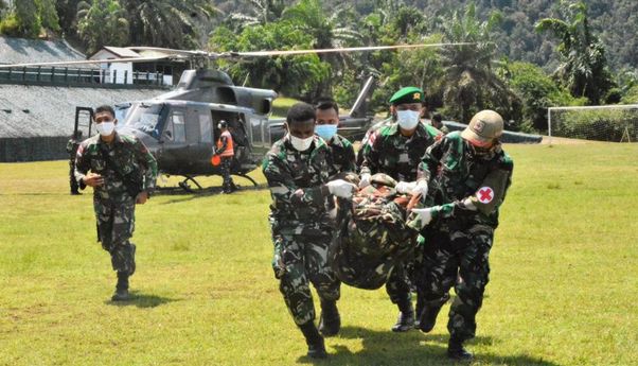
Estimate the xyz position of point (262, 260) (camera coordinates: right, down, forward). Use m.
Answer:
(-0.79, 1.08, 13.53)

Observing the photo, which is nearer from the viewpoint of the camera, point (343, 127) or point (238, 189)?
point (238, 189)

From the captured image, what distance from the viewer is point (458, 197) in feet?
24.2

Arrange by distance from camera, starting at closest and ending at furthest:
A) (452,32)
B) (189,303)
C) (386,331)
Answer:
(386,331)
(189,303)
(452,32)

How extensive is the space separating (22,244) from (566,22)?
6433 cm

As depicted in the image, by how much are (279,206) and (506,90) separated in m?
60.7

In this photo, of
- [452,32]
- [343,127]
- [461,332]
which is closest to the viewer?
[461,332]

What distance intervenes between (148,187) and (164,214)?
382 inches

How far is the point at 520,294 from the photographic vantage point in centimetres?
1027

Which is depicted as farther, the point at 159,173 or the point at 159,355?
the point at 159,173

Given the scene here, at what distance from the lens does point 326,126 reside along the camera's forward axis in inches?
330

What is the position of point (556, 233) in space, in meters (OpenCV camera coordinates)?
(3.85, 0.82, 15.75)

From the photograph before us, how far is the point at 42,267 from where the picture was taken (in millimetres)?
13336

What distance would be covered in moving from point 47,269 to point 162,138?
12066 mm

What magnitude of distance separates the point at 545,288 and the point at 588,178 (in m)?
15.3

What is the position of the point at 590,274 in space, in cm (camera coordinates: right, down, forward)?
(323, 108, 1156)

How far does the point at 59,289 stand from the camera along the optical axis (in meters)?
11.6

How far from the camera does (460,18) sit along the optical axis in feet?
253

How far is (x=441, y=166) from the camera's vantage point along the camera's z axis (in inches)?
294

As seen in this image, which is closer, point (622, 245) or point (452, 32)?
point (622, 245)

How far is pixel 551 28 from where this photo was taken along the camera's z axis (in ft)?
233

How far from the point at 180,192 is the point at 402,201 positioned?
1938 centimetres

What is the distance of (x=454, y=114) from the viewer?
220 feet
